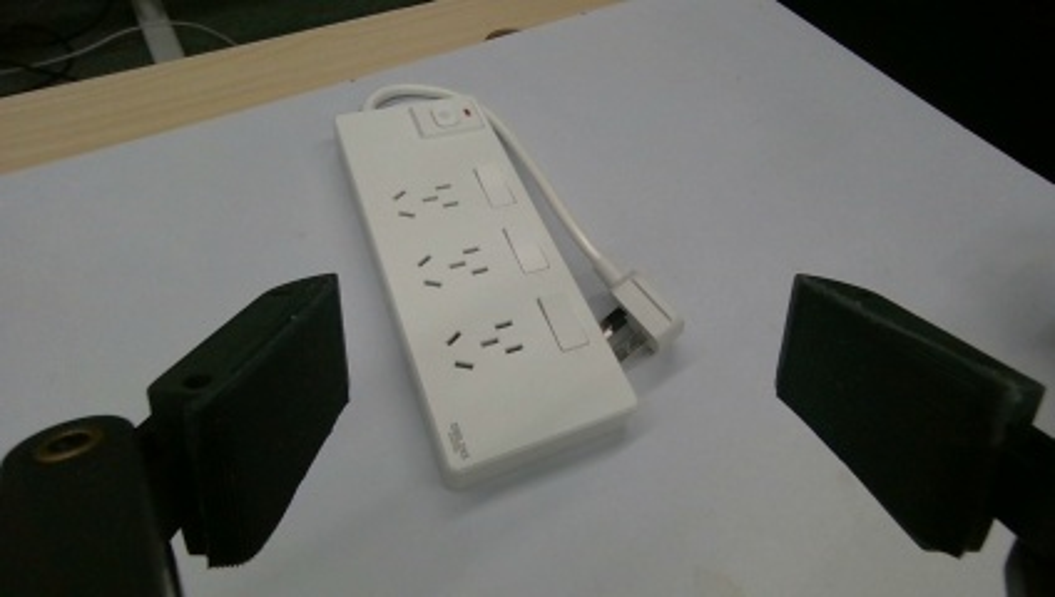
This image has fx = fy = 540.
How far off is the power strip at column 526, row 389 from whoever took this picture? 22.6 cm
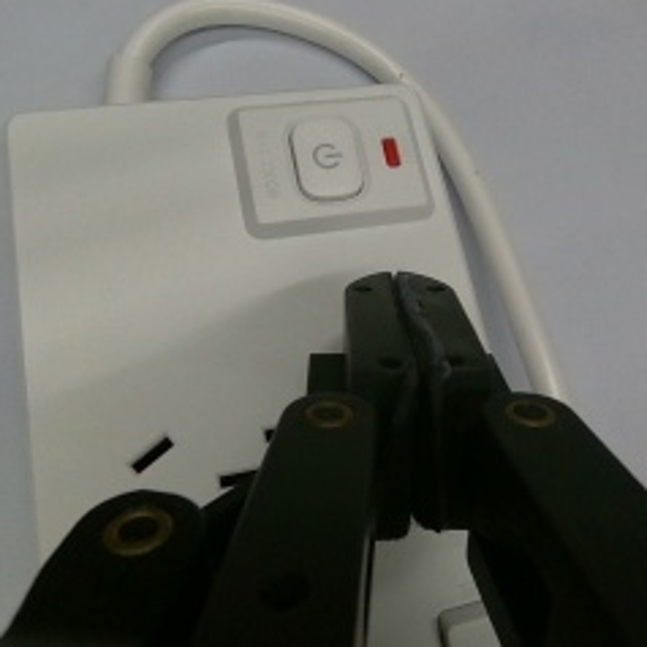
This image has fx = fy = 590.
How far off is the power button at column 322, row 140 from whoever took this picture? 11.9 cm
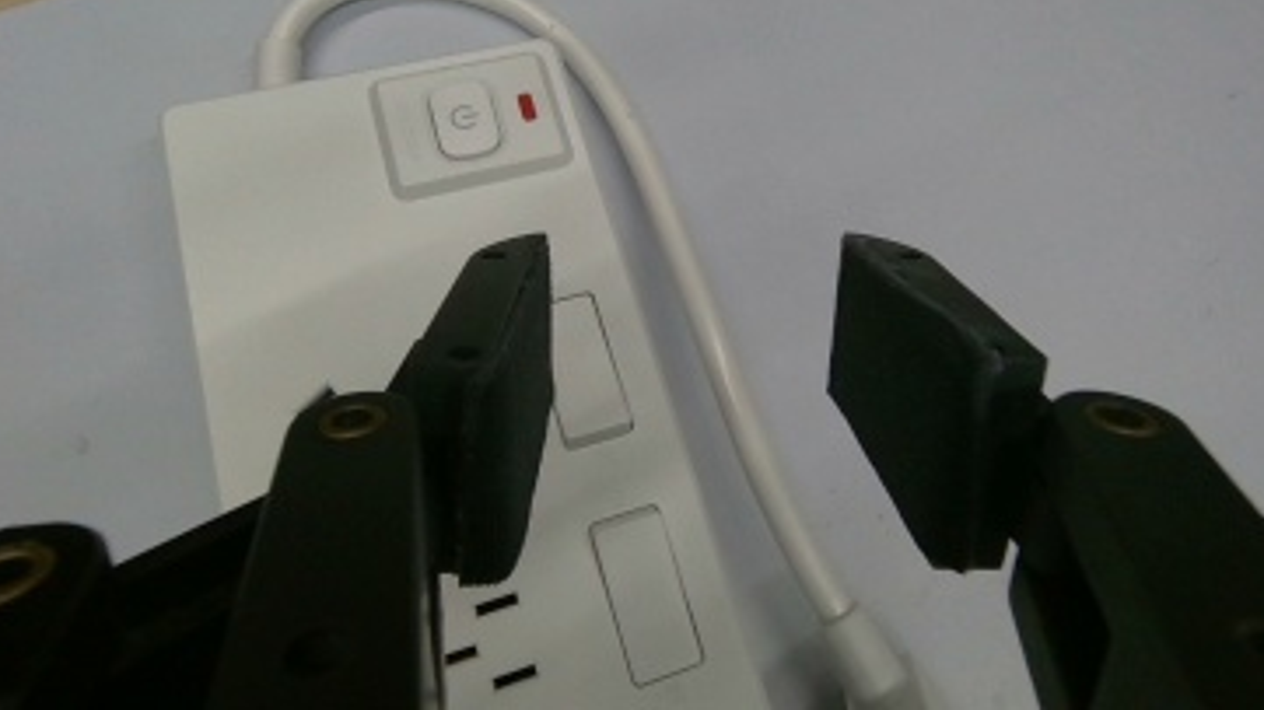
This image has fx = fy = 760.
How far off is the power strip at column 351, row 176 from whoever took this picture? 15.7 cm
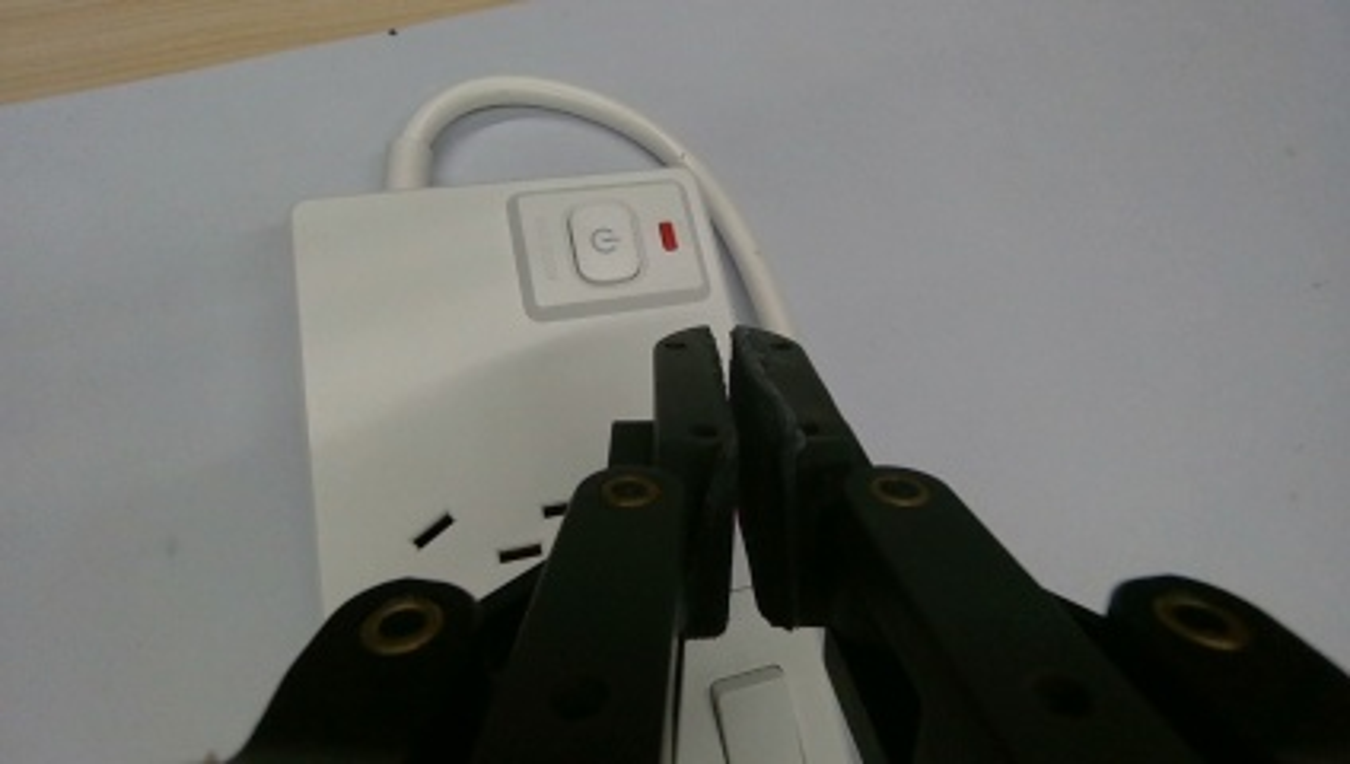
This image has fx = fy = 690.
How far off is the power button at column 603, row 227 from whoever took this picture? 14.4 cm
